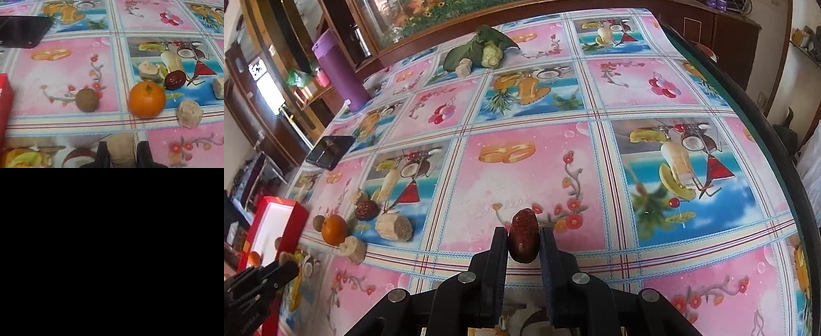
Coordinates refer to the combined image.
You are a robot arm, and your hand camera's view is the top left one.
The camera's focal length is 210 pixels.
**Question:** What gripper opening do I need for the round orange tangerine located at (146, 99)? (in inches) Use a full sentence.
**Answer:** The real-world width of the round orange tangerine located at (146, 99) is close to 1.4 inches.

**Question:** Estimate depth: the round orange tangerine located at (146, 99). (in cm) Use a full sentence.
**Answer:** The round orange tangerine located at (146, 99) has a depth from the camera of 17.9 centimetres.

